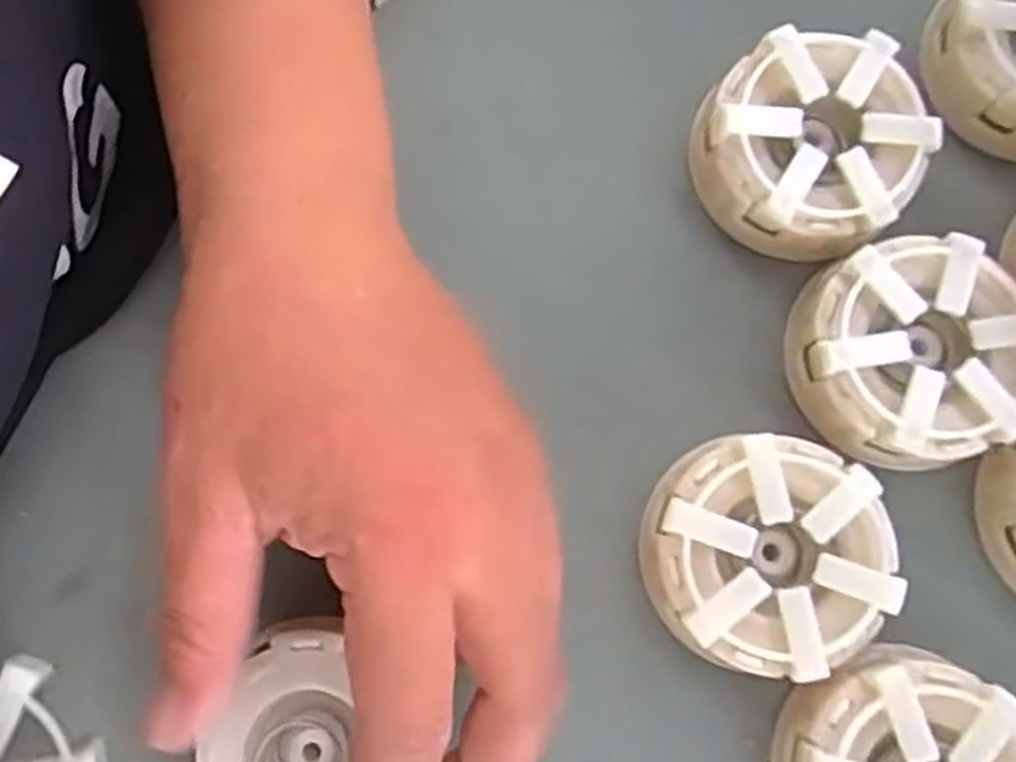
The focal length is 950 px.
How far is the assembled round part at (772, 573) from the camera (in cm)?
25.3
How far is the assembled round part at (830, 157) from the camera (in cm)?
27.2
